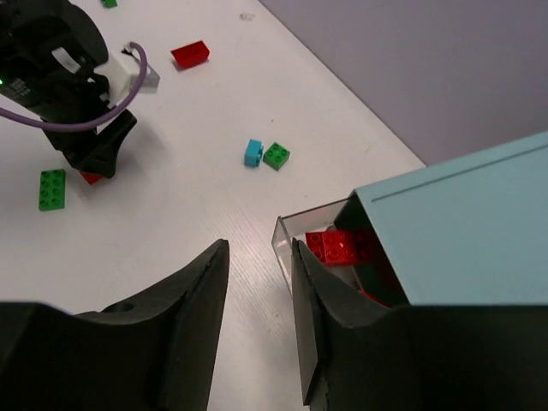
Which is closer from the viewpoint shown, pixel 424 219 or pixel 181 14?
pixel 424 219

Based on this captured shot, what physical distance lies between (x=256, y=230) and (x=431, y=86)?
0.340m

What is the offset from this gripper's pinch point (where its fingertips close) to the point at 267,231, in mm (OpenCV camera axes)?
(-4, 15, 359)

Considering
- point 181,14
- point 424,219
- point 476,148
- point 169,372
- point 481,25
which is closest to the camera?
point 169,372

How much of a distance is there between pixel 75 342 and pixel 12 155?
2.035ft

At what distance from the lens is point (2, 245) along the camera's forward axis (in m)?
0.463

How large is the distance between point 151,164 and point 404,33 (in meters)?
0.431

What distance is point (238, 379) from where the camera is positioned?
426 millimetres

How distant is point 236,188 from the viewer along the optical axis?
532 mm

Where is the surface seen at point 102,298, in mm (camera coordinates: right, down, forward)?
(-232, 118, 448)

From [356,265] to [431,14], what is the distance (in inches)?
13.97

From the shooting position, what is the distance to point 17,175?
50.5cm

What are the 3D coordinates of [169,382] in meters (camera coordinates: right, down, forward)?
(-0.021, 0.035, 0.068)

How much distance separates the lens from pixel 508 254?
0.277 metres

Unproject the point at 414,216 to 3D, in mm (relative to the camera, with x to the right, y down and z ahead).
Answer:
(118, 5, 282)

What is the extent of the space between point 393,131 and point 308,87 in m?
0.176

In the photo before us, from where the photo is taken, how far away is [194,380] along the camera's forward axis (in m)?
0.089

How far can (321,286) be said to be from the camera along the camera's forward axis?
9.3 cm

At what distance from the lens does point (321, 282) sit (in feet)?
0.316

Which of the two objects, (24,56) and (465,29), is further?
(465,29)

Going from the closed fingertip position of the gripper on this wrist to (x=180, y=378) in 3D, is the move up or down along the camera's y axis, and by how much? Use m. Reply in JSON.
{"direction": "down", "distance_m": 0.022}

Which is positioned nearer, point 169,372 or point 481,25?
point 169,372

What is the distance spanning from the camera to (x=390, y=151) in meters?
0.590

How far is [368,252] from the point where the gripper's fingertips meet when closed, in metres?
0.203

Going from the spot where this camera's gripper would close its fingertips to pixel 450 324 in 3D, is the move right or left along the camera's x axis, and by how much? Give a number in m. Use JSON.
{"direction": "right", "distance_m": 0.024}

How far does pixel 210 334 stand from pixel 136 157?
0.488 metres

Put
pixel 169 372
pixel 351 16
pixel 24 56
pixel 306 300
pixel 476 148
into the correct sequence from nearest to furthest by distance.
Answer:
1. pixel 169 372
2. pixel 306 300
3. pixel 24 56
4. pixel 476 148
5. pixel 351 16
